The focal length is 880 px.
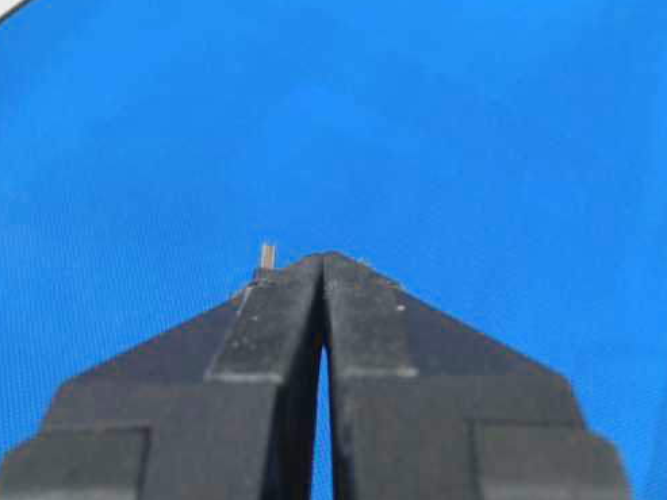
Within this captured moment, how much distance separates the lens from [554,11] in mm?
425

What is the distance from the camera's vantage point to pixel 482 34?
40.0 cm

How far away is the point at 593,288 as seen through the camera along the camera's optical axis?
0.315m

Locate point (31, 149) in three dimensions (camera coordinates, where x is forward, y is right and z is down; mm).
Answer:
(297, -102, -34)

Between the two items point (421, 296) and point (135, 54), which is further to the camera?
point (135, 54)

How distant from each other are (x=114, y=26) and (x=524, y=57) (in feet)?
0.589

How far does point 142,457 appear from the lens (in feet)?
0.261

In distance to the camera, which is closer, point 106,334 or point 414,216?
point 106,334

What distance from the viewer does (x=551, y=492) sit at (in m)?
0.078

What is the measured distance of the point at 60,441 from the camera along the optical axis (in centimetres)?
8.1

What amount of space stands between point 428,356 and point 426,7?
1.077 ft

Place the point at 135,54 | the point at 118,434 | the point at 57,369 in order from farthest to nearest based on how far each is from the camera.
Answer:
the point at 135,54 → the point at 57,369 → the point at 118,434

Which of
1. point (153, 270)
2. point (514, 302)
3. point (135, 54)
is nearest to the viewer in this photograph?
point (153, 270)

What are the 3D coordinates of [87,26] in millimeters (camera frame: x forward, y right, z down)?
(343, -97, -88)

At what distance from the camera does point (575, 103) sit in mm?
383

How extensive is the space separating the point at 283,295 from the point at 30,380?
0.470ft

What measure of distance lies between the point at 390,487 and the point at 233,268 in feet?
0.690

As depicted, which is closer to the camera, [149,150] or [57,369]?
[57,369]

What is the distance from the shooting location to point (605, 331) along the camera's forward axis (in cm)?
30.4

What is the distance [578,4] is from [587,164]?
0.379 feet

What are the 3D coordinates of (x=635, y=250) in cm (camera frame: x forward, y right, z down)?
(33.3, 11.4, 0.0)

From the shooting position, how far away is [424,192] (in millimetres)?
328

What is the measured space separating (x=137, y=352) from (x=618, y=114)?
32.6cm
